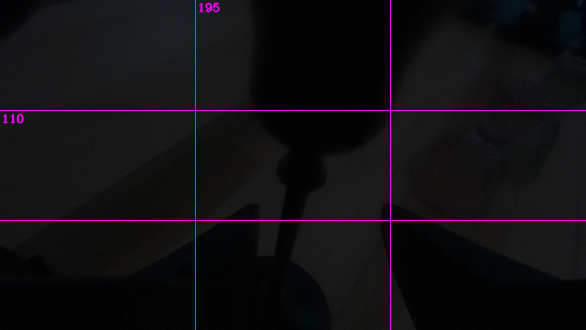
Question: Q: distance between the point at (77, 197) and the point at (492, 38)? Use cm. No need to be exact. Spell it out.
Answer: Fifty-seven centimetres

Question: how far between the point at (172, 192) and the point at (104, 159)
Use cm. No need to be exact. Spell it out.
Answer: Six centimetres

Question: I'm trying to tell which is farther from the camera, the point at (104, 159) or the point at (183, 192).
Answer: The point at (183, 192)

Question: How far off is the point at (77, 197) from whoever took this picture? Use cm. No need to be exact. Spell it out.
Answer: Fourteen centimetres

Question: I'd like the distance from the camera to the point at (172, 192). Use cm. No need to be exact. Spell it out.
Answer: Twenty-one centimetres

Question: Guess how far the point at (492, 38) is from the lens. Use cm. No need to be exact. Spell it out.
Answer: Forty-six centimetres

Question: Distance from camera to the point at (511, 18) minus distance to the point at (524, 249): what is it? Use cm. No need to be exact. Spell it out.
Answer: Twenty-four centimetres

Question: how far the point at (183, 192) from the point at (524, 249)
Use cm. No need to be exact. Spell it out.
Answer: Twenty-five centimetres

